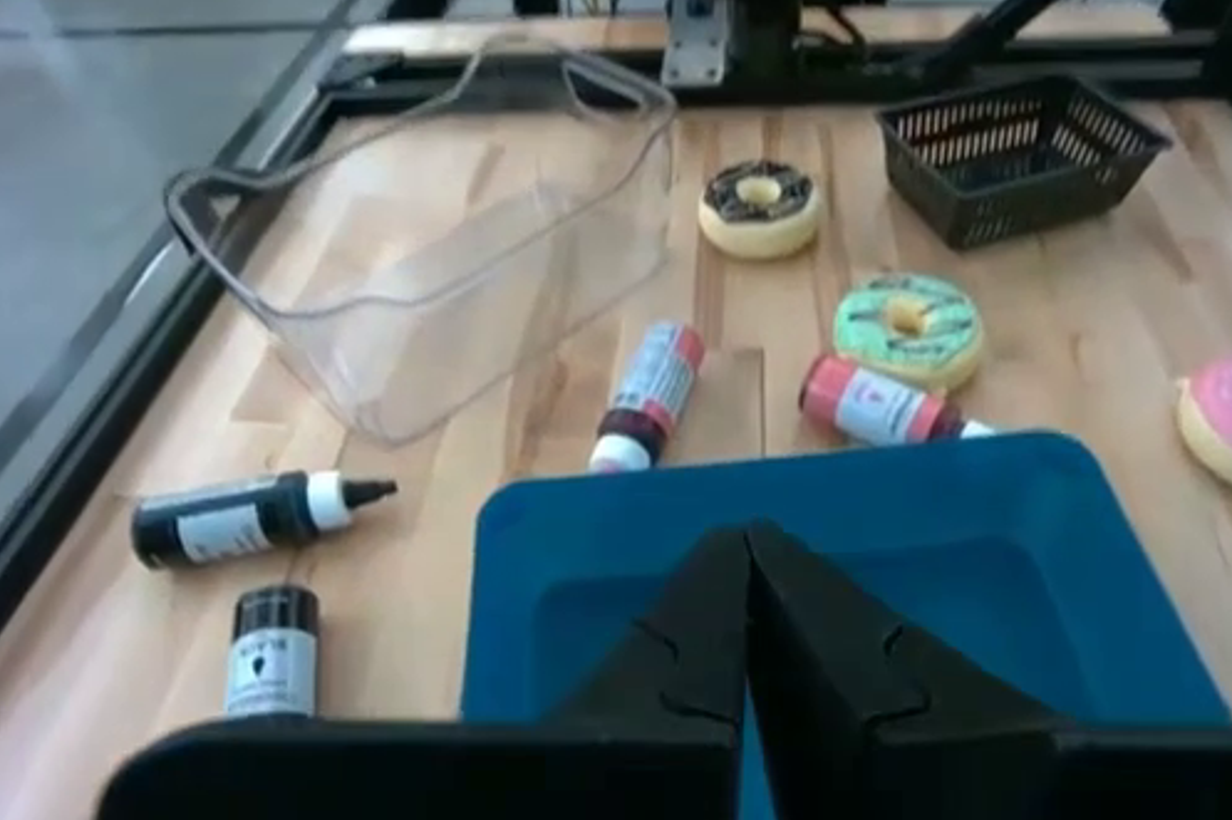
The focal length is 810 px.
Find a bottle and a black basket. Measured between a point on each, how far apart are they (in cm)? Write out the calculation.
Bottle: pixel (640, 419), depth ≈ 40.2 cm
Black basket: pixel (1015, 157), depth ≈ 58.6 cm
Difference across the image ≈ 32.8 cm
Depth difference = 58.6 - 40.2 = 18.4 cm
Straight-line distance = sqrt(difference across the image^2 + depth difference^2) = sqrt(32.8^2 + 18.4^2) = 37.6 cm
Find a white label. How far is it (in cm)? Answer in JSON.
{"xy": [271, 652], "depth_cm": 33.0}
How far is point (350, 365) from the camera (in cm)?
39.3
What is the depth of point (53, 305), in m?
1.961
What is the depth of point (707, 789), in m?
0.035
